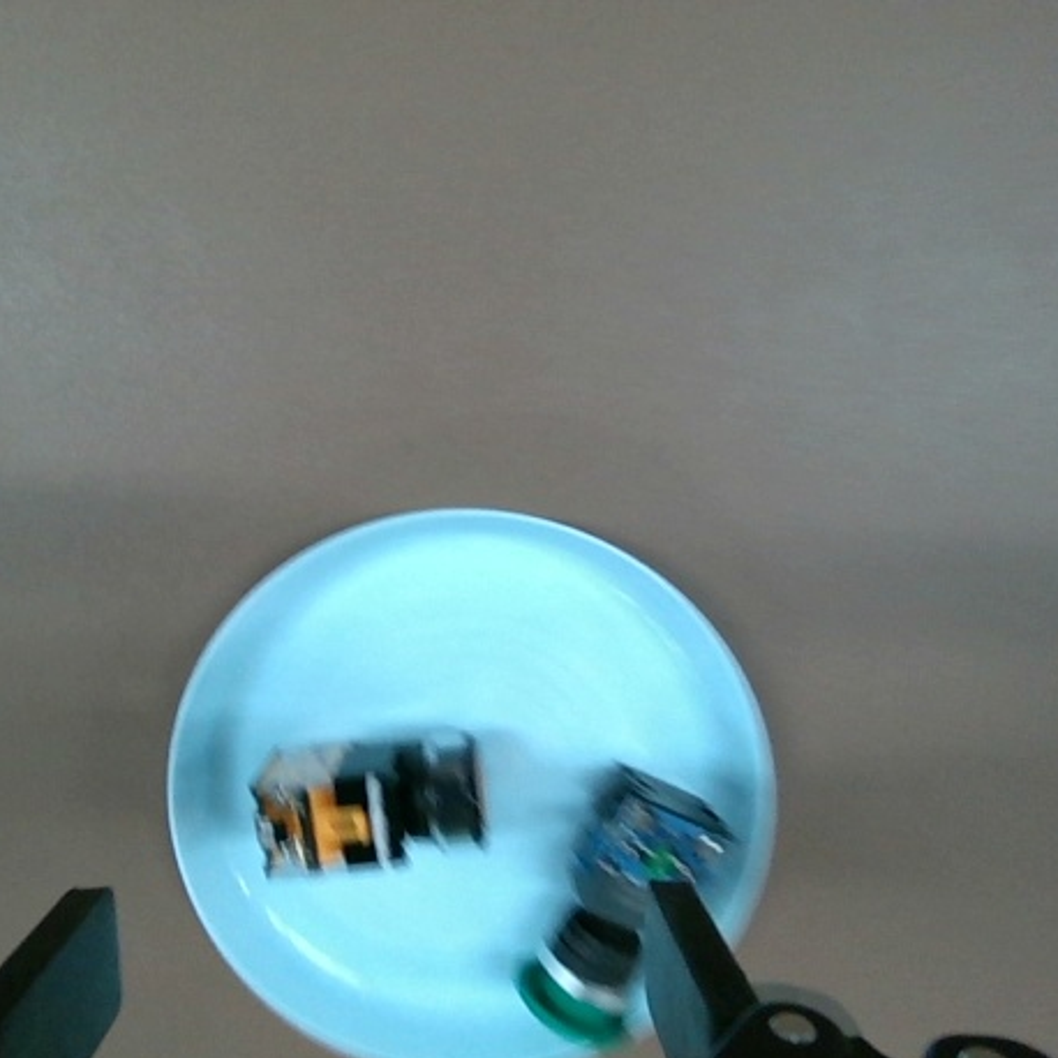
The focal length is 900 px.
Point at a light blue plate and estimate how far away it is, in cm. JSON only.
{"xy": [511, 629], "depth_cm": 28.5}
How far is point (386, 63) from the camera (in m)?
0.264
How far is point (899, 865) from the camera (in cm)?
29.3
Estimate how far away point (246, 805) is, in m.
0.295
